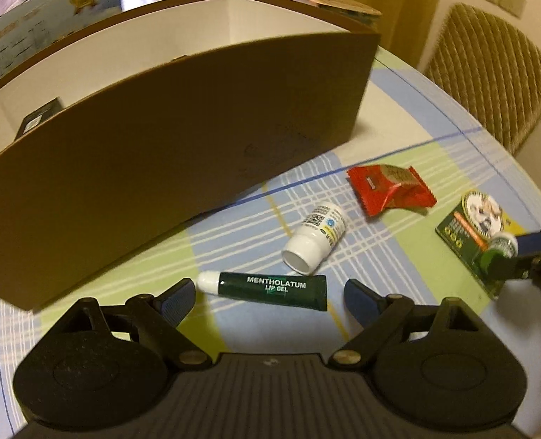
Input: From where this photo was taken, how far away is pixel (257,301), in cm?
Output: 15.5 cm
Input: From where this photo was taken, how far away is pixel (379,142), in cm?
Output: 24.6 cm
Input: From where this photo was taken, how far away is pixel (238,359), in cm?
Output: 6.0 cm
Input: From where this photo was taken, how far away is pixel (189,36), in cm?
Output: 27.3 cm
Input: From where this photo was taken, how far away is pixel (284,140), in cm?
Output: 18.3 cm
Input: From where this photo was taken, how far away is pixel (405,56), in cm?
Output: 69.5 cm
